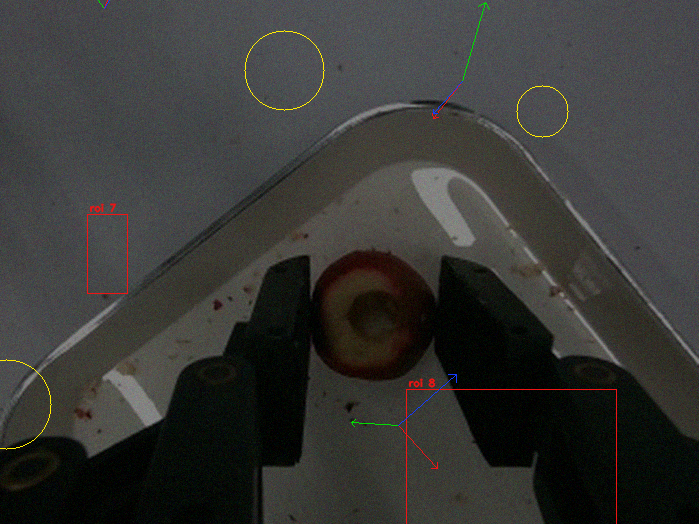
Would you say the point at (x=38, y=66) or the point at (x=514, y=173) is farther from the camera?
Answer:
The point at (x=38, y=66) is farther.
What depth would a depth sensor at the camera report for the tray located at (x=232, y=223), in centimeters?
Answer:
Looks like 11.2 centimetres.
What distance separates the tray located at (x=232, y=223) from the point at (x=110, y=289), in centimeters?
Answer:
roughly 5.0 centimetres
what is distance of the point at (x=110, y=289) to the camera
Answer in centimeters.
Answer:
Approximately 13.4 centimetres.
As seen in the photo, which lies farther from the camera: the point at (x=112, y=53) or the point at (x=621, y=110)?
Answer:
The point at (x=112, y=53).
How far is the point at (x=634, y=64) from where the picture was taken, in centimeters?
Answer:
It's roughly 11.8 centimetres from the lens.
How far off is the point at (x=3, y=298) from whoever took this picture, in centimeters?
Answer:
Roughly 13.8 centimetres from the viewpoint.
